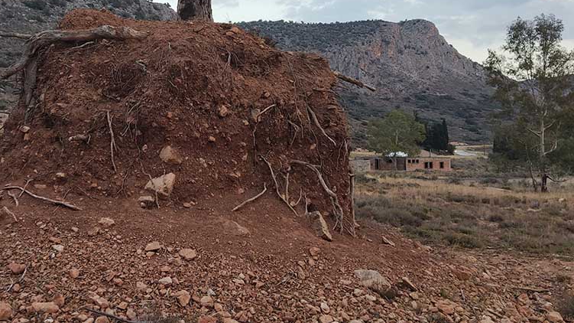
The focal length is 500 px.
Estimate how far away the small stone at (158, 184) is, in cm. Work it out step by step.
Endpoints: (144, 185), (174, 185)
Real size ≈ 28.7 cm
Size in the image = 174 - 144 = 30 px
Depth = focal length × real size / size in the image = 500 × 28.7 / 30 = 478.3 cm
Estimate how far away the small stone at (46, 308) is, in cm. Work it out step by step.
Endpoints: (31, 307), (59, 307)
Real size ≈ 19.2 cm
Size in the image = 59 - 31 = 28 px
Depth = focal length × real size / size in the image = 500 × 19.2 / 28 = 342.9 cm
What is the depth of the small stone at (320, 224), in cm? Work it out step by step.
Endpoints: (315, 211), (328, 241)
Real size ≈ 35.1 cm
Size in the image = √((328 - 315)² + (241 - 211)²) = 33 px
Depth = focal length × real size / size in the image = 500 × 35.1 / 33 = 531.8 cm
